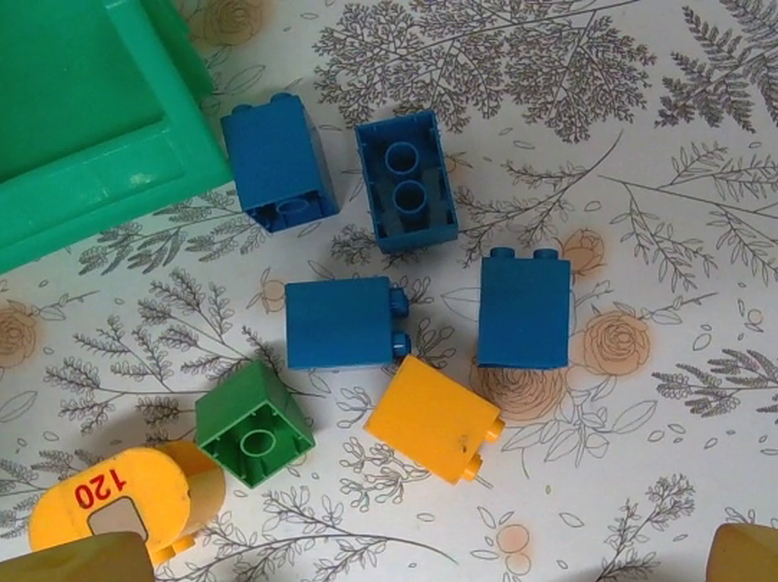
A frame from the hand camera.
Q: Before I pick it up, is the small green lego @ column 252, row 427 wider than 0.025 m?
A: yes
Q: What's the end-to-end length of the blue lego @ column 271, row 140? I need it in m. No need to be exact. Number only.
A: 0.05
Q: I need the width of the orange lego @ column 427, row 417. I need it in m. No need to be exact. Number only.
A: 0.04
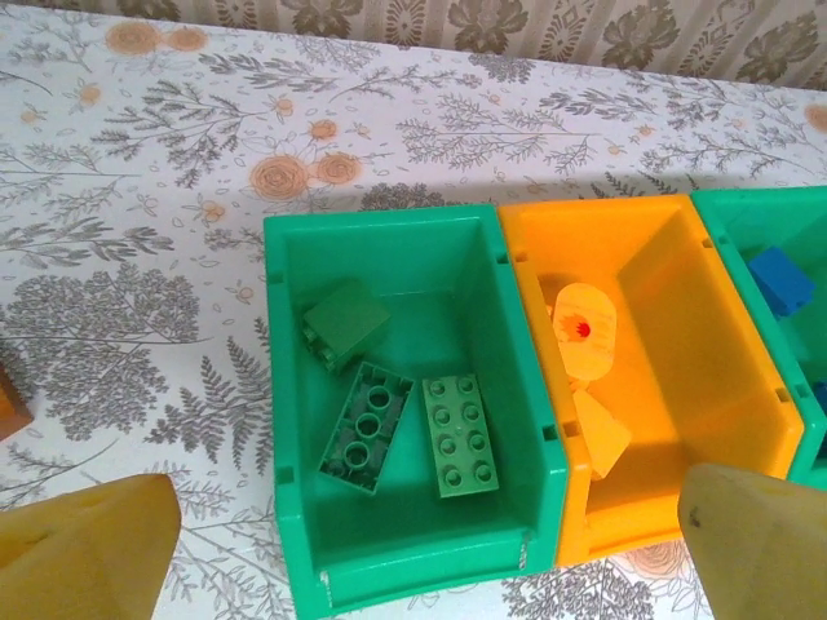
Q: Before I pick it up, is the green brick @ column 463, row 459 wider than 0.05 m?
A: no
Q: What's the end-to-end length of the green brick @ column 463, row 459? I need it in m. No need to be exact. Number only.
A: 0.06
